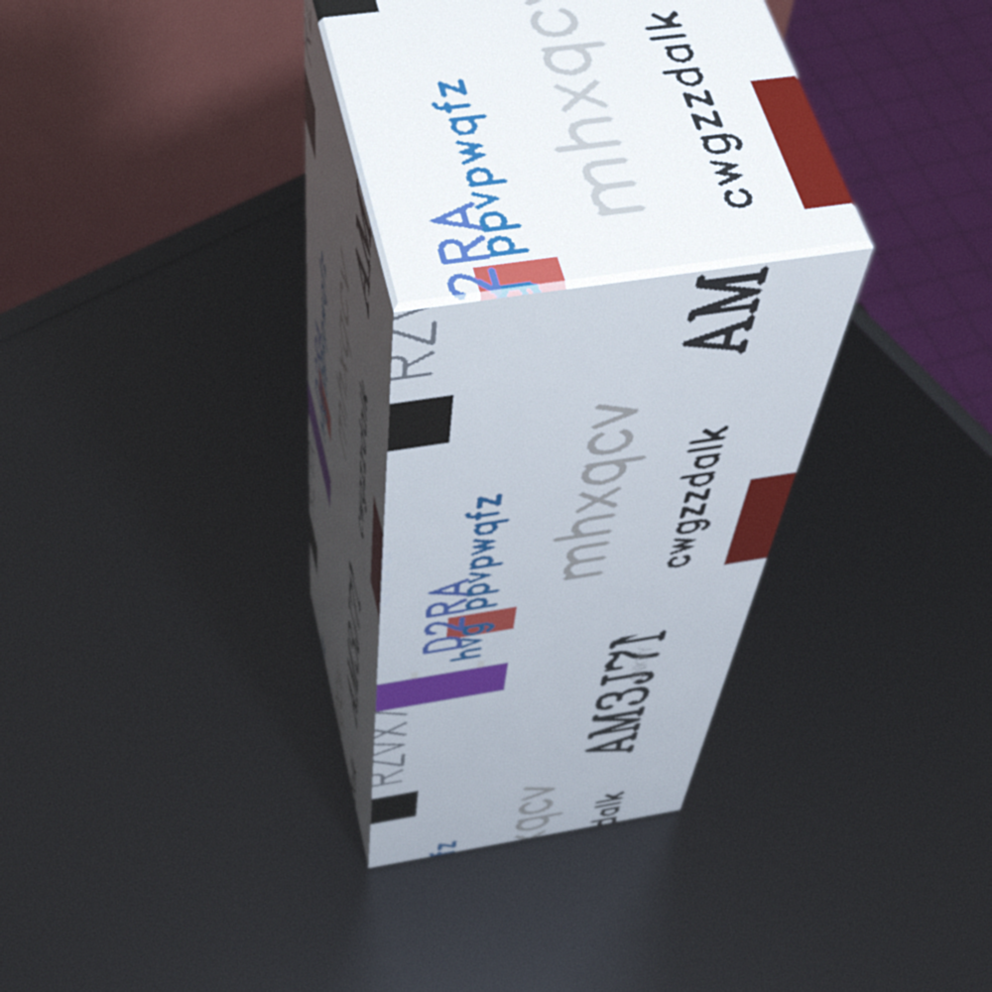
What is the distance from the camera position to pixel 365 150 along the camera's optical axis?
11.37 inches

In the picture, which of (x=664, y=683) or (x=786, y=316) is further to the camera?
(x=664, y=683)

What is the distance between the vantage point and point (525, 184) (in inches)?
11.31

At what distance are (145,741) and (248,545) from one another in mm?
57

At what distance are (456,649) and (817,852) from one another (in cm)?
12.5

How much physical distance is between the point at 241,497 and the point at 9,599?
0.199 feet

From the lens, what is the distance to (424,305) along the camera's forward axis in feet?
0.898

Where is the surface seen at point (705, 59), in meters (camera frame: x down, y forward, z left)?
(-0.068, 0.305, -0.033)

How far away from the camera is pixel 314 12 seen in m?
0.306

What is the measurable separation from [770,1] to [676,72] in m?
0.669

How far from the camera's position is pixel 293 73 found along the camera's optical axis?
869 millimetres

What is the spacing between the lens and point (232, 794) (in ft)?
1.434

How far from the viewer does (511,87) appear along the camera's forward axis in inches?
11.75

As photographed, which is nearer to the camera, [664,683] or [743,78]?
[743,78]

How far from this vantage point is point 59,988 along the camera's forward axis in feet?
1.344

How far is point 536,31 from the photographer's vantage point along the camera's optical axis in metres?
0.306

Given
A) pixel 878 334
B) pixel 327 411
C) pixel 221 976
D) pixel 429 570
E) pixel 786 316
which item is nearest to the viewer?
pixel 786 316

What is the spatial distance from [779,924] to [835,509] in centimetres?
11.3

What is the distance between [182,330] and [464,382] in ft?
0.767

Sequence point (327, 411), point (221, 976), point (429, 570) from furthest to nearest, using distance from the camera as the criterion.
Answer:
point (221, 976)
point (327, 411)
point (429, 570)

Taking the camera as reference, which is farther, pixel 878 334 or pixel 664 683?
pixel 878 334

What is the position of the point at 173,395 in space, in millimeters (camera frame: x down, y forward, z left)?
(-25, 498, 82)

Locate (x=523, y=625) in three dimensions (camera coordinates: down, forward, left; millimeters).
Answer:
(23, 355, -5)
